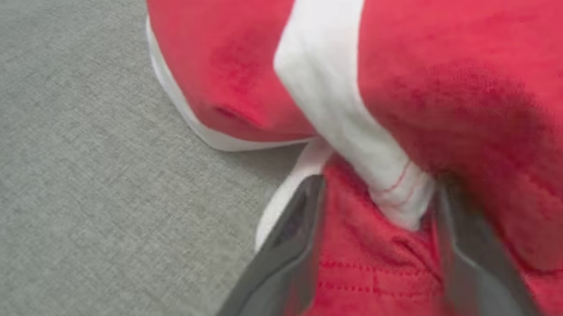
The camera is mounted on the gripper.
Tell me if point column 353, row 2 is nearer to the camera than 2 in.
no
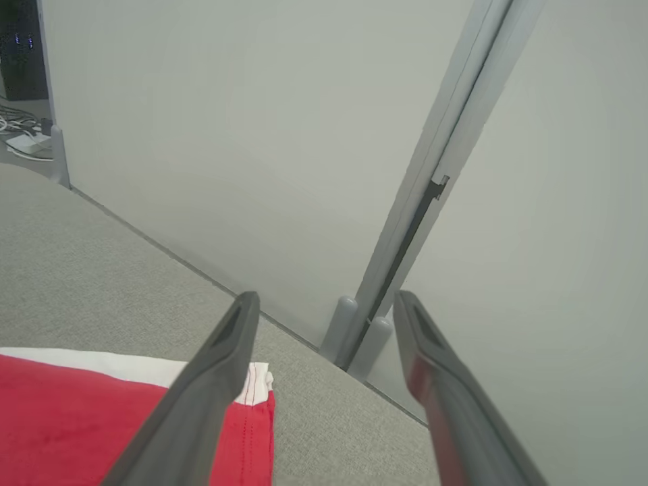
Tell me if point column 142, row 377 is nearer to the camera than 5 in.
no
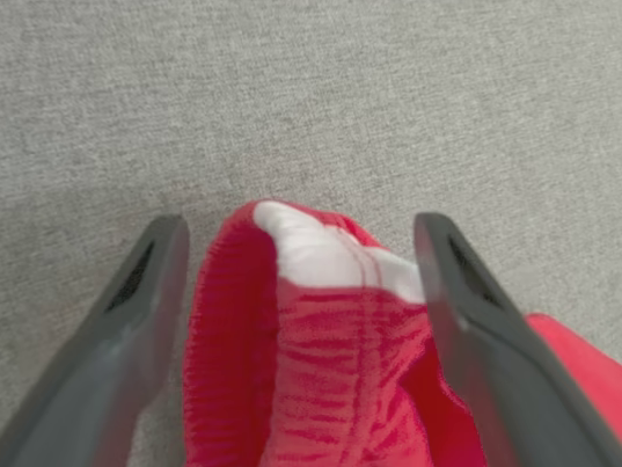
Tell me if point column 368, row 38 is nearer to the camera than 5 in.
no
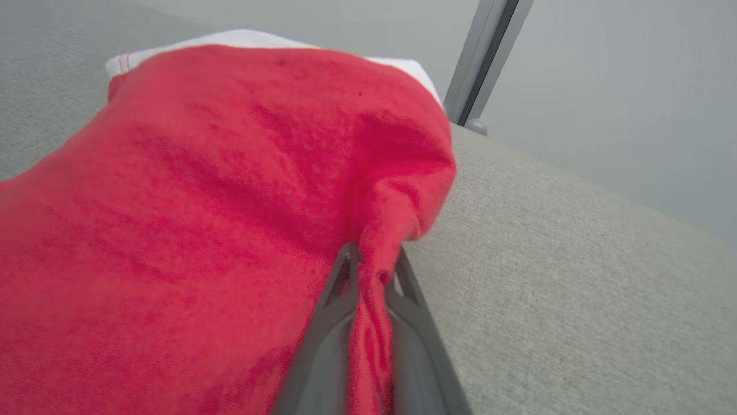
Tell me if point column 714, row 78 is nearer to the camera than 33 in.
yes
